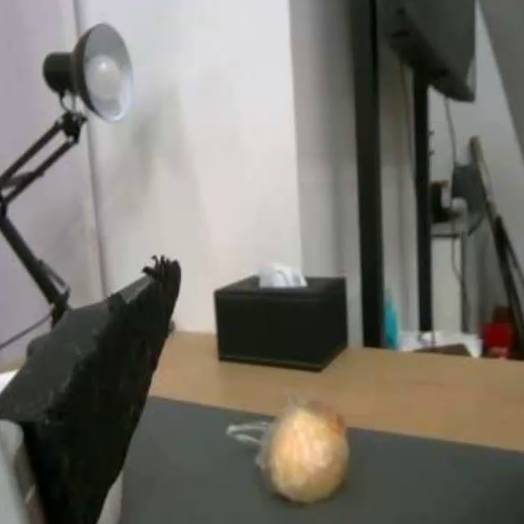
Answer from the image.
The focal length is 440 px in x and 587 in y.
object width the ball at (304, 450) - 9 centimetres
